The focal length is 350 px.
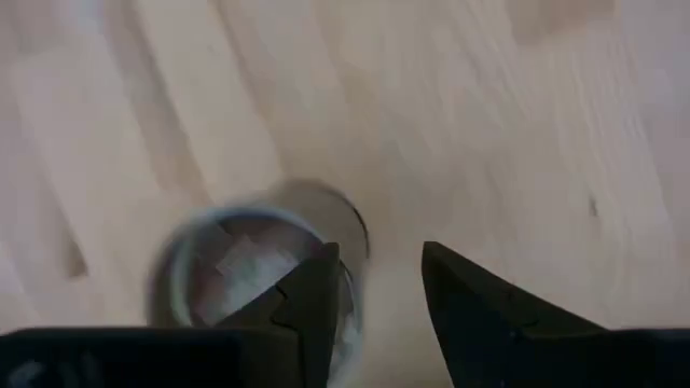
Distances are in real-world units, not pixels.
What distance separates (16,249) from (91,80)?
0.413 feet

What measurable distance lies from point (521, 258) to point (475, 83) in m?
0.099

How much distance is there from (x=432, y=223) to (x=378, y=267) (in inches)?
1.57

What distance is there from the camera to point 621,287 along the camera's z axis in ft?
0.611

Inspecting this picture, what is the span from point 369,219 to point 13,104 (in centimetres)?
23.6

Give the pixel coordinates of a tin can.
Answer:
(248, 276)

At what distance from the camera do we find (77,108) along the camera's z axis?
0.700ft

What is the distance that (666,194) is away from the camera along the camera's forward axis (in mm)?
179

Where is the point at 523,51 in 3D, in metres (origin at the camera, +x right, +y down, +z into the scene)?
(0.093, -0.075, 0.180)

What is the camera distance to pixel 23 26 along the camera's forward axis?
212 millimetres

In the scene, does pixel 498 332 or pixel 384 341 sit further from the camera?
pixel 384 341

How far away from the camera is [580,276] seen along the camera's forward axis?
18.8cm

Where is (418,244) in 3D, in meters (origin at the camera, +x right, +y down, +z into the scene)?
(0.041, 0.028, 0.197)

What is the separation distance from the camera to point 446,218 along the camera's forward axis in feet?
0.635

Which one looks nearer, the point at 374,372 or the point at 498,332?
the point at 498,332

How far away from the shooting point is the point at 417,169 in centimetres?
19.3

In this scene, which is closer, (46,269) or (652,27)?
(652,27)

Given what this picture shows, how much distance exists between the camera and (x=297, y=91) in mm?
196
